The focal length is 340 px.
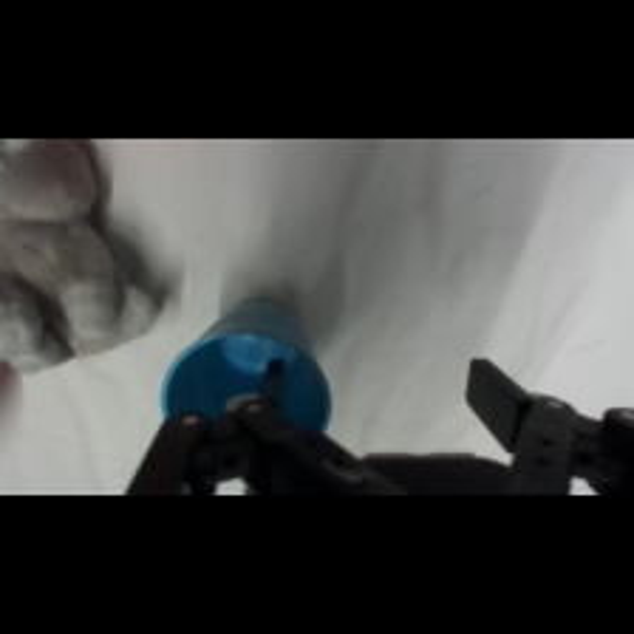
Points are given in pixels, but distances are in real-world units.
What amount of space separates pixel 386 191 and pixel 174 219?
0.129 metres

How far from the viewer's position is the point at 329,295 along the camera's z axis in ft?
0.740

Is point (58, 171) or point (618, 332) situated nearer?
point (58, 171)

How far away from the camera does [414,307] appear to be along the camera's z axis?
0.757ft

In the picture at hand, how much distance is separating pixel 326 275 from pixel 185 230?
9.1 cm

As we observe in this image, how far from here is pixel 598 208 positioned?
21.6 centimetres

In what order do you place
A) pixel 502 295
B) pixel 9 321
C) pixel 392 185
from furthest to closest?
pixel 502 295 > pixel 392 185 > pixel 9 321

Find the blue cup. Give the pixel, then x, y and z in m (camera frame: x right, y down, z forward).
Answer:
(247, 375), at (-0.049, 0.037, 0.237)

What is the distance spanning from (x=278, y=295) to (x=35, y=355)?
0.426ft

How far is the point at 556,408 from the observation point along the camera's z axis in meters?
0.105

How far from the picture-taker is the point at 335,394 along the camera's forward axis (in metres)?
0.250

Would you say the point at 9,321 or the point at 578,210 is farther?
the point at 578,210

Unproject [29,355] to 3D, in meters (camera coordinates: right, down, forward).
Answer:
(-0.139, 0.016, 0.165)

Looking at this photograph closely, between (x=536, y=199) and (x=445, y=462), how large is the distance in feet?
0.650

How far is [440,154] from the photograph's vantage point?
20.2 cm

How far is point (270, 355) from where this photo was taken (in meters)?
0.236

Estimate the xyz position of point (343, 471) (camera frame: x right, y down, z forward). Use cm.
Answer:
(0.6, 3.3, 7.5)

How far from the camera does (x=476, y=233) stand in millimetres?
217
